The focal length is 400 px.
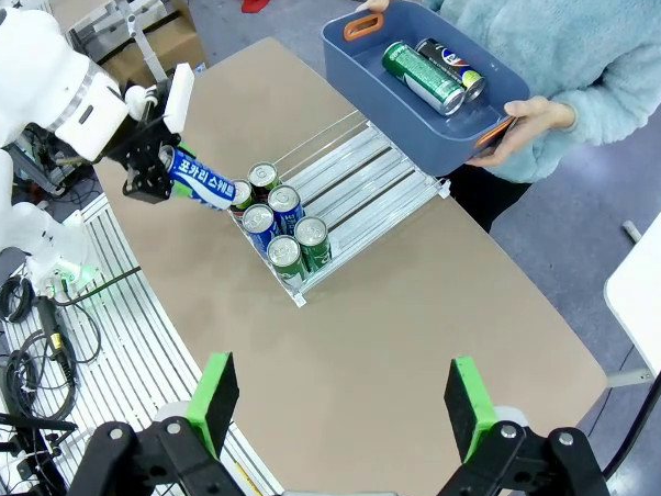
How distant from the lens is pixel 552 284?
1611 millimetres

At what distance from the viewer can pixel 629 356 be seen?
56.75 inches

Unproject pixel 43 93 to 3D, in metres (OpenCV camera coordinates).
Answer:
(-0.272, -0.147, 0.284)

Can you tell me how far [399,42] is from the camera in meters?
0.563

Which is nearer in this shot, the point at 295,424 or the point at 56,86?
the point at 56,86

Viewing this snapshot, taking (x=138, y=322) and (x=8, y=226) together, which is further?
(x=138, y=322)

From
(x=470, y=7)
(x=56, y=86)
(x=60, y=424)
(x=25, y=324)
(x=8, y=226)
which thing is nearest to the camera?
(x=56, y=86)

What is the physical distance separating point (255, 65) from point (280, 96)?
0.482ft

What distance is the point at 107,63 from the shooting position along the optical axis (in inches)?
69.34

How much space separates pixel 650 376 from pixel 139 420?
125.3 cm

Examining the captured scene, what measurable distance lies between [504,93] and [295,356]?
55.7cm

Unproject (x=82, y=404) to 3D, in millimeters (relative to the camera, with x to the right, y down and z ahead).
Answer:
(-609, 381, 784)

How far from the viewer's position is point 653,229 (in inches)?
28.73

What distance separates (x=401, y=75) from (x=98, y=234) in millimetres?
875

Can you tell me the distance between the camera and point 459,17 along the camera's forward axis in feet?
1.933

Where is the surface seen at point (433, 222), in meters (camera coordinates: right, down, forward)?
(0.201, -0.051, 0.757)

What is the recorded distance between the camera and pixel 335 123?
0.862 meters

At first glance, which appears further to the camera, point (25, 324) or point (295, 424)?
point (25, 324)

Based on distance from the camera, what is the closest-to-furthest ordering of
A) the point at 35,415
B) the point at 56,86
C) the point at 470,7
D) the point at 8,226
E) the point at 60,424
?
the point at 56,86 → the point at 470,7 → the point at 8,226 → the point at 60,424 → the point at 35,415

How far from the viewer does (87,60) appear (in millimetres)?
312

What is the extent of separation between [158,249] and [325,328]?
1.266ft

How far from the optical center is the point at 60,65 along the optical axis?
284mm

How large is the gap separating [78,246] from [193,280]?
41.6 cm
